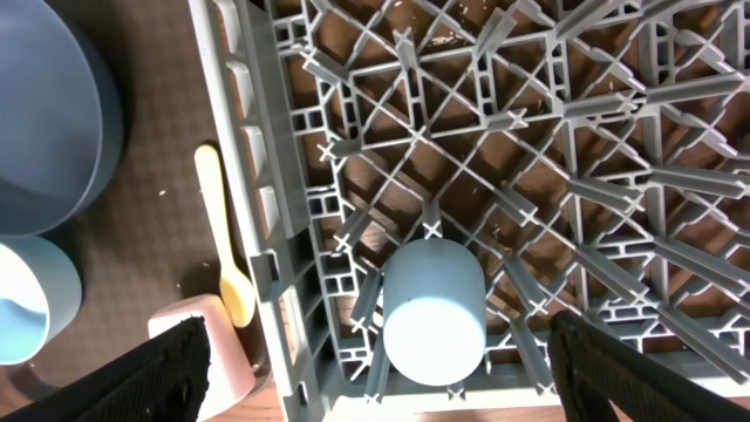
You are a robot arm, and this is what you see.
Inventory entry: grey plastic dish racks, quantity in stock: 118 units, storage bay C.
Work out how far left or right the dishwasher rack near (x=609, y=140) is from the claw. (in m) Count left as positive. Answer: -0.165
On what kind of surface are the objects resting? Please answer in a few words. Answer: A dark brown, speckled surface.
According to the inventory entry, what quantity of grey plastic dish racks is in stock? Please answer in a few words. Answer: 118 units
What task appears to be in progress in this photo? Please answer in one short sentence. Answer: The gripper appears to be loading or unloading dishware at a grey rack.
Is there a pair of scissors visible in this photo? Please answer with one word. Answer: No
